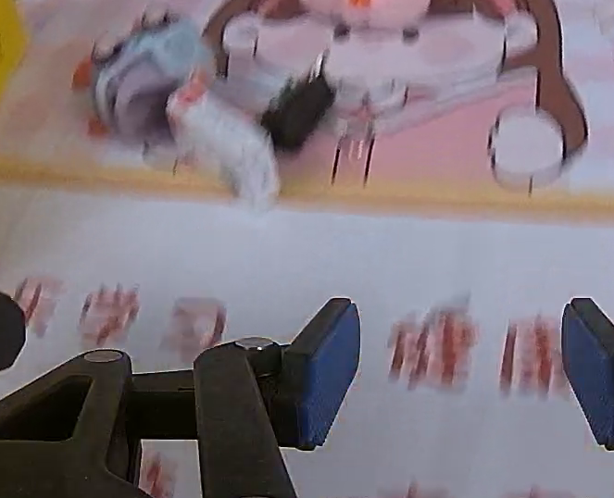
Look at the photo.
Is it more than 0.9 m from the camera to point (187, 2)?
No.

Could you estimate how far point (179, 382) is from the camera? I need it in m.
Around 0.097 m.

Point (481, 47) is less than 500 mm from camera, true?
Yes.

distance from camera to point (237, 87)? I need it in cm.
Around 34.2 cm.

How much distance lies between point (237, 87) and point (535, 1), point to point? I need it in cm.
Around 17.4 cm.

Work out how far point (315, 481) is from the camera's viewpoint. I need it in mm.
Around 213 mm.

